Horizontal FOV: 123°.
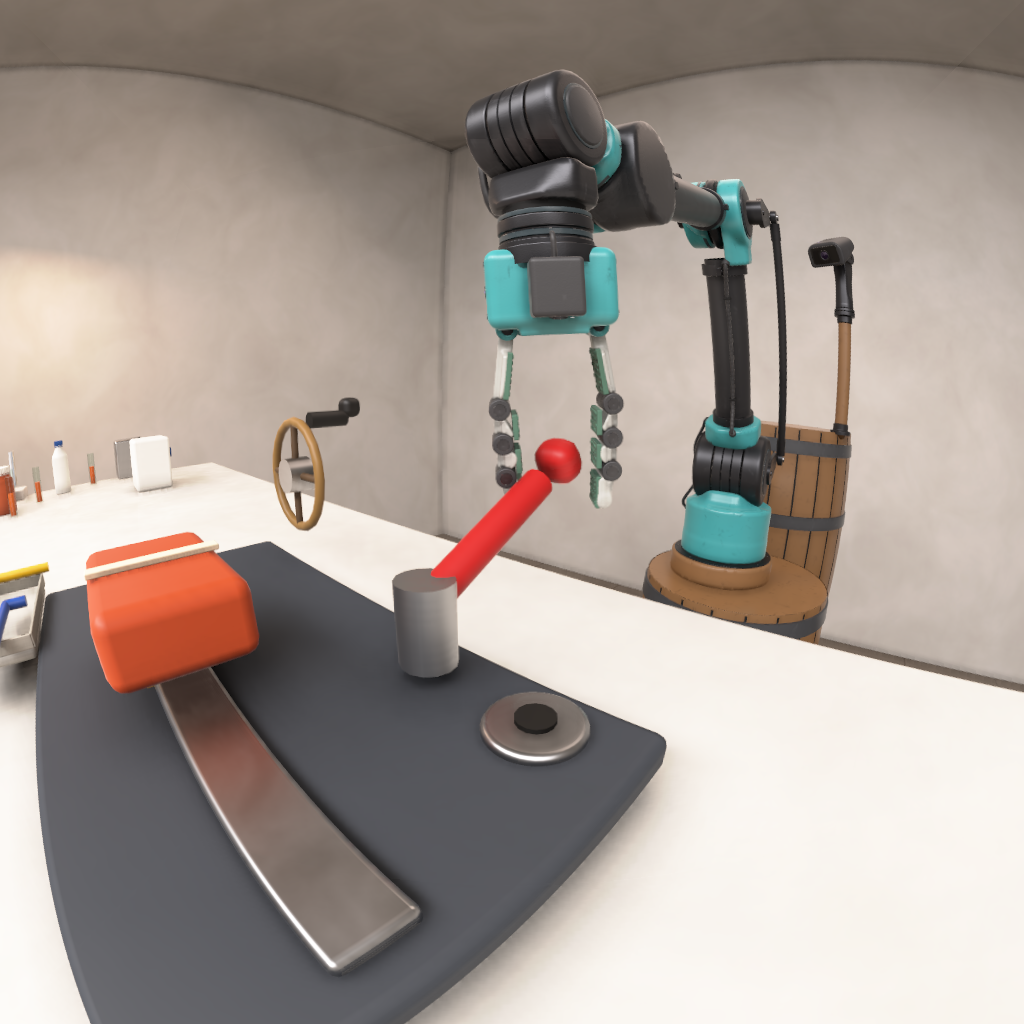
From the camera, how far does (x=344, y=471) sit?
285.0 centimetres

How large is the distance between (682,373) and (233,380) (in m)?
2.35

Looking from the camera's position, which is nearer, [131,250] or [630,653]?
[630,653]

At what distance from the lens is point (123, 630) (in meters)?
0.16

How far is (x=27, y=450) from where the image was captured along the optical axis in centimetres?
136.5

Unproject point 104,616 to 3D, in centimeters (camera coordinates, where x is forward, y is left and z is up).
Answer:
(15.6, 18.5, -4.7)

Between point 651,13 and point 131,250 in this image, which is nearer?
point 651,13

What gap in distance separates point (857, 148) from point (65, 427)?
3.95 meters

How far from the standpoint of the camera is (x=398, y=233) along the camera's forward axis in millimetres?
2760

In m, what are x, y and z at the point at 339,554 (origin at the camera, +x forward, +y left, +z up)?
(0.580, 0.221, -0.054)

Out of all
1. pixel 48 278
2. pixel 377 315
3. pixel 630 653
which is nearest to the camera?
pixel 630 653

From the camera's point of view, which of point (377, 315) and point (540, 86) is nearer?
point (540, 86)

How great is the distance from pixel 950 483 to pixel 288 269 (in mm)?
3524

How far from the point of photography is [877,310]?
5.028 ft

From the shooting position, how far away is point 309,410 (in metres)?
2.58

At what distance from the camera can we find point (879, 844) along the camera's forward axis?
0.15 meters

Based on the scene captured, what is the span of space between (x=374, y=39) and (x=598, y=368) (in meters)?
2.70

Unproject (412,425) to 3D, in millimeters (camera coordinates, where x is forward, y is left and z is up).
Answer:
(3205, 688, 598)

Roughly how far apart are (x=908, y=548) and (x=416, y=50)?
11.371 feet

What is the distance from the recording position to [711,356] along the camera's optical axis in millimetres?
2108

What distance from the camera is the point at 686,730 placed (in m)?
0.27

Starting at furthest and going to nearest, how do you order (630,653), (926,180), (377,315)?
1. (377,315)
2. (926,180)
3. (630,653)

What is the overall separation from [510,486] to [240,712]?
0.735 ft
